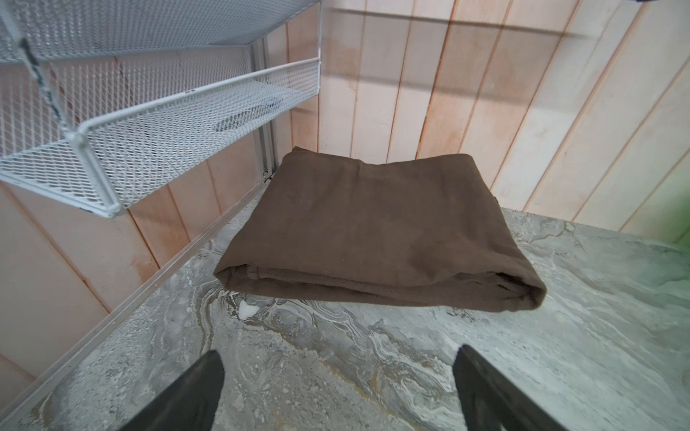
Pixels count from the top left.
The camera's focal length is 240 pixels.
20 inches — is pixel column 533, row 236 closer than that to the camera? True or false?
True.
From where the camera stands, is pixel column 452, row 35 or pixel column 221, row 197 closer?
pixel column 452, row 35
Find the depth of pixel column 320, row 163. Use inches.
15.2
Estimate the distance between the camera and pixel column 610, row 224. Use inches.
15.8
Is pixel column 104, row 15 or pixel column 285, row 32 the nearer one?
pixel column 104, row 15
